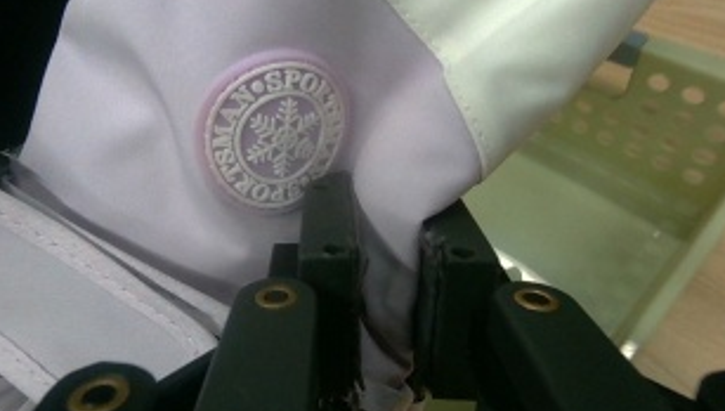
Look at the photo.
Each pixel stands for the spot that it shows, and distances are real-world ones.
the spot at <142, 53>–the spot at <334, 227> distance: 4.5 centimetres.
farther from lens, the spot at <608, 175> or the spot at <249, 102>: The spot at <608, 175>.
depth reading for the spot at <485, 185>: 31.2 centimetres.
depth reading for the spot at <142, 53>: 8.6 centimetres.
